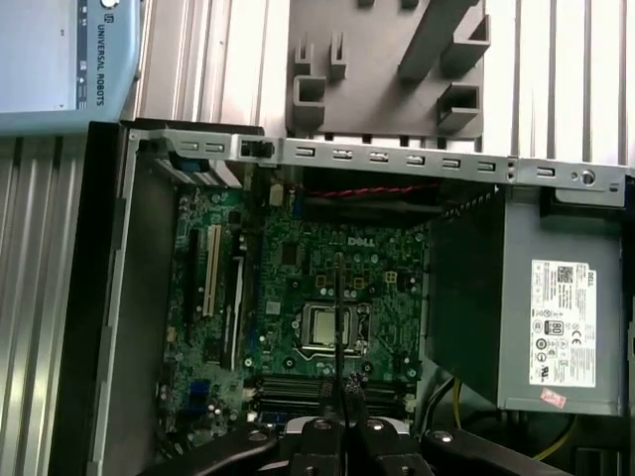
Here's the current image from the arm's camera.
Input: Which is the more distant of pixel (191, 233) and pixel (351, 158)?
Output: Pixel (191, 233)
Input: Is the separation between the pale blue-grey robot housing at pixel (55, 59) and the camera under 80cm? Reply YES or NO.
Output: YES
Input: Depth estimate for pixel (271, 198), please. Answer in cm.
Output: 36.4cm
